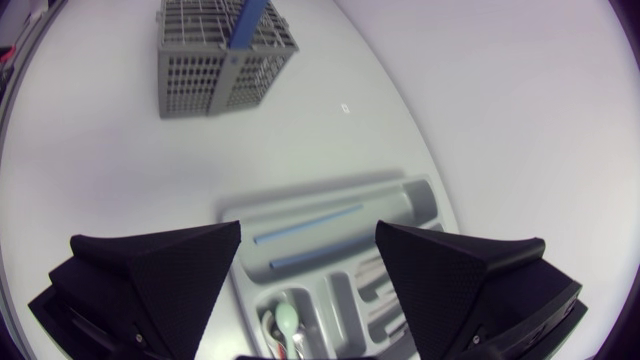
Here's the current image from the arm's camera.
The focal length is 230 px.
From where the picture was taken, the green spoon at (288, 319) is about 19.9 cm away.
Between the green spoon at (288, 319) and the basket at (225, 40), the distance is 28.2 cm.
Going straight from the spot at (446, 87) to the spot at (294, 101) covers 41.0 cm.
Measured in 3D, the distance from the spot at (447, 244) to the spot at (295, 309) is 22.6 cm.
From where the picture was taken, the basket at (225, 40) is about 17.4 cm away.
